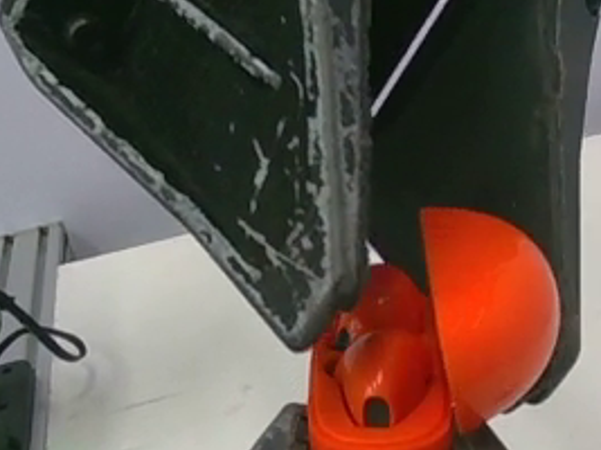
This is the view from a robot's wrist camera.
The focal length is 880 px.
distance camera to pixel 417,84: 7.0 inches.
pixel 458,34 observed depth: 6.8 inches.
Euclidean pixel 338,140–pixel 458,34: 2.8 inches.
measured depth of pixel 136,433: 20.5 inches.
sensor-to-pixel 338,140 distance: 4.4 inches.
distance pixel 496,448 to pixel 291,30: 2.5 inches.
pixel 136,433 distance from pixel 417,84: 15.5 inches.
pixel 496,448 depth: 4.6 inches.
